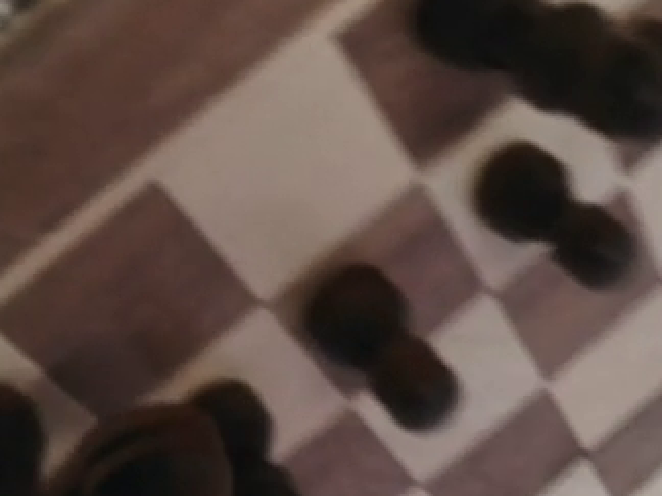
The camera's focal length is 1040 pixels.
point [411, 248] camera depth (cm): 16.5
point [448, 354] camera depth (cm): 18.1
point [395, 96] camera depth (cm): 14.9
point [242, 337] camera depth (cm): 15.8
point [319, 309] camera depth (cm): 15.9
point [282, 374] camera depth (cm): 16.6
